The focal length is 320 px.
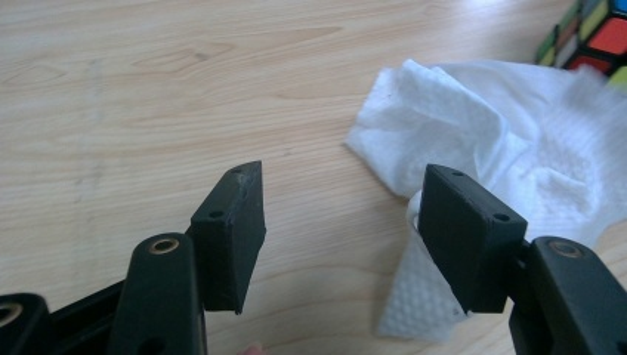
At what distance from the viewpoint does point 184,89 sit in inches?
7.11

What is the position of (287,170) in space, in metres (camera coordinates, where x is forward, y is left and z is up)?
(0.155, 0.012, 0.003)

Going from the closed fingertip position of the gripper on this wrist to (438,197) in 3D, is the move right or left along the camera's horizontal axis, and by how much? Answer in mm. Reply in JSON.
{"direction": "right", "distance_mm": 26}

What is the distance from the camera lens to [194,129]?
16.6cm

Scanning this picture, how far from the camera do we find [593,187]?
0.401ft

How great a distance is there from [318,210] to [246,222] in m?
0.063

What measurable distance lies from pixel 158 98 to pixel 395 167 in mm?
133

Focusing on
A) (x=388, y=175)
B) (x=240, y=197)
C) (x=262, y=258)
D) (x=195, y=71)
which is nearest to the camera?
(x=240, y=197)

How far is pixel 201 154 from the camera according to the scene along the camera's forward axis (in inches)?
6.22

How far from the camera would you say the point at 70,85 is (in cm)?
18.0

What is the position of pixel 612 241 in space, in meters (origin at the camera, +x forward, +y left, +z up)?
(0.140, -0.133, -0.029)

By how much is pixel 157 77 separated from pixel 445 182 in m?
0.170

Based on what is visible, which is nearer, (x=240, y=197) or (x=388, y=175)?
(x=240, y=197)

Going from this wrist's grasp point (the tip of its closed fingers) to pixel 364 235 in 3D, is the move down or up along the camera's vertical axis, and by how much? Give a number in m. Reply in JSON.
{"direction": "down", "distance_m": 0.019}

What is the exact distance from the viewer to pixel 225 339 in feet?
0.380

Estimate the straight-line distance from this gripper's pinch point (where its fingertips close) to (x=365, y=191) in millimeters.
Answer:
40

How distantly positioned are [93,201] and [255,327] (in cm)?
9.2

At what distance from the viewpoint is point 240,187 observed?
87mm

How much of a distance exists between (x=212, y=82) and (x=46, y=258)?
4.55 inches

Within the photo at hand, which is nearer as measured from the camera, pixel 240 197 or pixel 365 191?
pixel 240 197

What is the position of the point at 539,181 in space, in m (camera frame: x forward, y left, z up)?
(0.128, -0.091, -0.002)

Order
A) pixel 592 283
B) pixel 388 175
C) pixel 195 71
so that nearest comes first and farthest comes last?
pixel 592 283
pixel 388 175
pixel 195 71

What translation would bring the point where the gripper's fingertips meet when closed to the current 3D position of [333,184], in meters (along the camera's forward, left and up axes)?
(0.039, 0.001, 0.003)

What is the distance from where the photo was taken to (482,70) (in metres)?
0.166

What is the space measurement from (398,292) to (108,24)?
0.782 feet

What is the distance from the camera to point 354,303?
124 millimetres
